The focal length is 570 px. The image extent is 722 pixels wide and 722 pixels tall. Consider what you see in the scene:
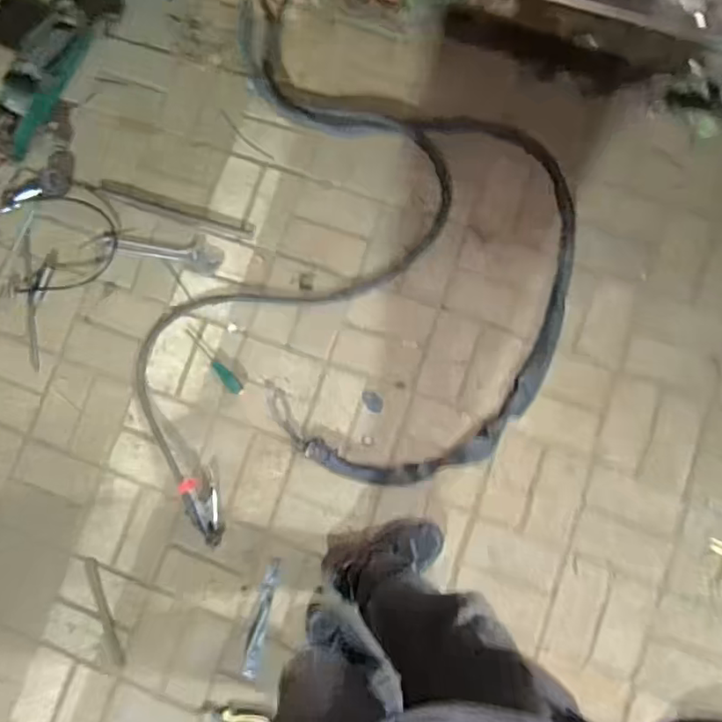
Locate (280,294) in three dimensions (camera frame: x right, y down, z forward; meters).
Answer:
(-0.186, -0.154, 1.271)

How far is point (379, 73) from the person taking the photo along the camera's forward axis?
1.311 metres

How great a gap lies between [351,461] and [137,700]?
66.6 cm

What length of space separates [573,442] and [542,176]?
22.05 inches

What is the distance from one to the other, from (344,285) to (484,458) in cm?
47.1

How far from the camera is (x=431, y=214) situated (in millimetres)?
1288

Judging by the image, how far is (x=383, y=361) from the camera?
1295 millimetres

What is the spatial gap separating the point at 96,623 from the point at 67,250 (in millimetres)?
827

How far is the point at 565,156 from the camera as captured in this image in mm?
1358

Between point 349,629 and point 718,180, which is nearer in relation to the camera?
point 349,629

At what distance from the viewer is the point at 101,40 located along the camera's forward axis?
125.8 cm

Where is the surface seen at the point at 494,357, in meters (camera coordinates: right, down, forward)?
(0.277, -0.014, 1.286)

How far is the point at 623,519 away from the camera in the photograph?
1274 millimetres

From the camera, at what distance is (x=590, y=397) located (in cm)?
129.3

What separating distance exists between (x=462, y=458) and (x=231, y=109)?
93.8 centimetres

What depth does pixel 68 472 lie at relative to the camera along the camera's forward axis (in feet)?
4.014

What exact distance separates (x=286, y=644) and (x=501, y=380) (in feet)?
2.325

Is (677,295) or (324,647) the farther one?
(677,295)

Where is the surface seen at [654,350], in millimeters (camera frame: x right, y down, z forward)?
(602, -31, 1305)

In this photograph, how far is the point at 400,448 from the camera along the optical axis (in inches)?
49.61
